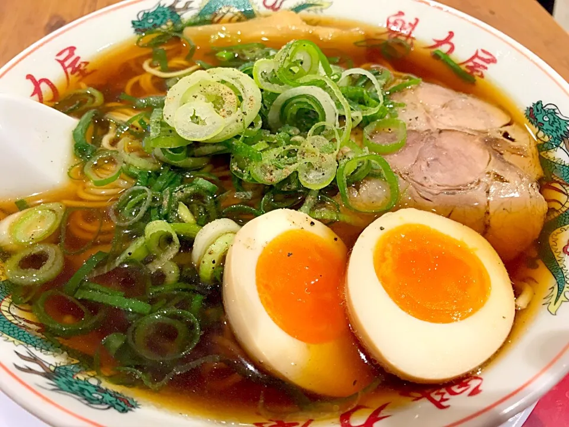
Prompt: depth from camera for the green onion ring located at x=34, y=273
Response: ~175 millimeters.

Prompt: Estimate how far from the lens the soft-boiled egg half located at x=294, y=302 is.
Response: ~157 millimeters.

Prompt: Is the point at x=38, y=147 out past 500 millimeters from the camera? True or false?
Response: False.

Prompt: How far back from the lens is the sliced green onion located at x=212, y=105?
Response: ~187 millimeters.

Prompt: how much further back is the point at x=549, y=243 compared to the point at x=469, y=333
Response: ~27 millimeters.

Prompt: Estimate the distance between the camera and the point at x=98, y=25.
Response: ~236 millimeters.

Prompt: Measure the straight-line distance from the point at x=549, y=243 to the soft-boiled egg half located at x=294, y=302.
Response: ~78 millimeters.

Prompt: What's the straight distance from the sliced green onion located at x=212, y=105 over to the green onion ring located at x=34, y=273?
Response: ~72 millimeters.

